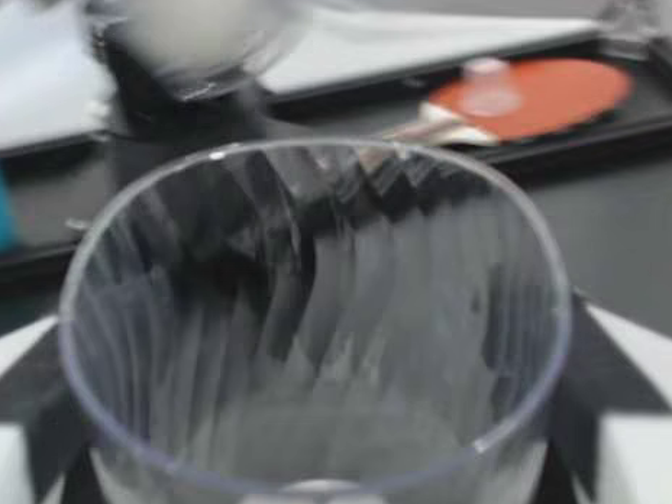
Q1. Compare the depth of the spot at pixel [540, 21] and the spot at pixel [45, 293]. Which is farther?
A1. spot at pixel [540, 21]

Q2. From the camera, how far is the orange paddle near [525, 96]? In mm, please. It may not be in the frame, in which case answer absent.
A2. 806

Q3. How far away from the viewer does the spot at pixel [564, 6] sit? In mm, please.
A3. 940

